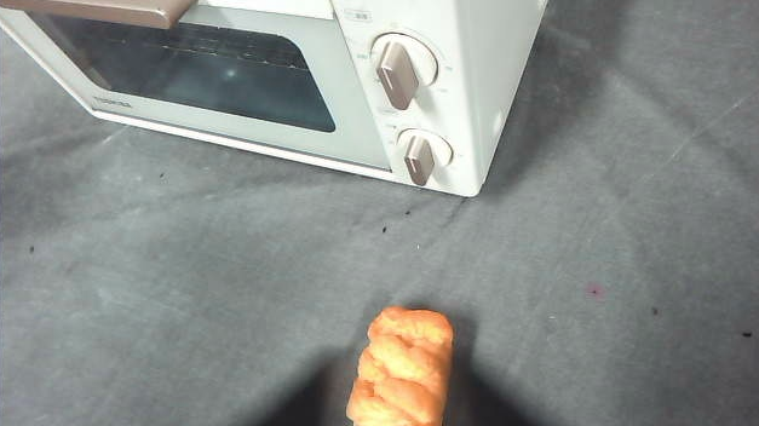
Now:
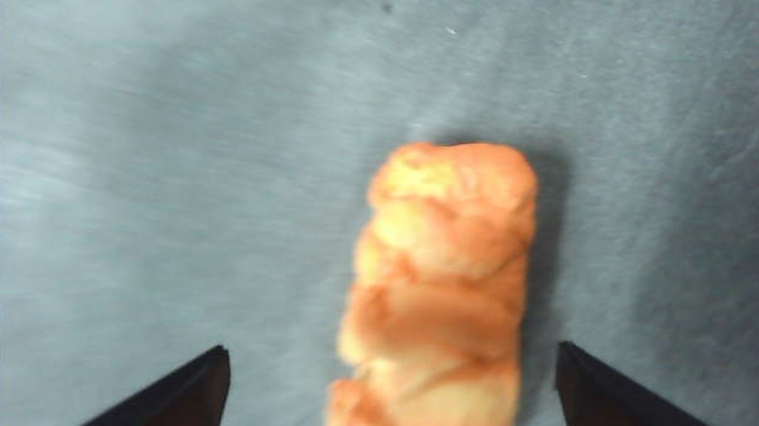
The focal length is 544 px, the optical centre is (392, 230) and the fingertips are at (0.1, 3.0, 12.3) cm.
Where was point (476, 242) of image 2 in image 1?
[420, 360]
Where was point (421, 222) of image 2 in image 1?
[393, 347]
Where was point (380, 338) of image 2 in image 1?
[367, 407]
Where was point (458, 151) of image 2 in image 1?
[415, 313]
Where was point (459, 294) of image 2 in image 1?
[409, 386]
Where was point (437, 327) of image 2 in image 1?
[397, 402]
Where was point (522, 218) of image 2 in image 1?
[444, 350]
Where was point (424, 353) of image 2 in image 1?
[389, 416]
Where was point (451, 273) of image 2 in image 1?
[406, 374]
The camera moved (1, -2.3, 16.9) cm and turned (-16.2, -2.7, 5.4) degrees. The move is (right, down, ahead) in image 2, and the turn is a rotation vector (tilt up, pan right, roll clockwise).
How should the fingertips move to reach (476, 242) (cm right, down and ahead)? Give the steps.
Same point in image 1: (420, 360)
Lens distortion: small
Without the rotation = (420, 360) rotated by (16.2, 2.7, -5.4) degrees = (450, 200)
Shift in y = 200 - 242 = -42 px
Pixels from centre = 200 - 230 = -30 px
Depth = (focal length * move down - pixels from centre * move ahead) / shift = (544 * (-2.3) - (-30) * 16.9) / (-42) = (-1251.2 - (-507)) / (-42) = -744.2 / (-42) = 17.7 cm
Right of the camera = (x - centre x) * depth / focal length = (476 - 392) * 17.7 / 544 = 2.7 cm
Down from the camera = (y - centre y) * depth / focal length = (242 - 230) * 17.7 / 544 = 0.4 cm
From the fingertips = (right, down, depth) - fingertips = (2.7, 0.4, 17.7) - (0.1, 3.0, 12.3) = (2.6, -2.6, 5.4) cm
Between the fingers? no
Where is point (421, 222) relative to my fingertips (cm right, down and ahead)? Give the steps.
Same point in image 1: (393, 347)
Lens distortion: small
Without the rotation = (393, 347) rotated by (16.2, 2.7, -5.4) degrees = (422, 190)
Shift in y = 190 - 222 = -32 px
Pixels from centre = 190 - 230 = -40 px
Depth = (focal length * move down - pixels from centre * move ahead) / shift = (544 * (-2.3) - (-40) * 16.9) / (-32) = (-1251.2 - (-676)) / (-32) = -575.2 / (-32) = 18.0 cm
Right of the camera = (x - centre x) * depth / focal length = (421 - 392) * 18.0 / 544 = 1.0 cm
Down from the camera = (y - centre y) * depth / focal length = (222 - 230) * 18.0 / 544 = -0.3 cm
From the fingertips = (right, down, depth) - fingertips = (1.0, -0.3, 18.0) - (0.1, 3.0, 12.3) = (0.9, -3.3, 5.7) cm
Between the fingers? no
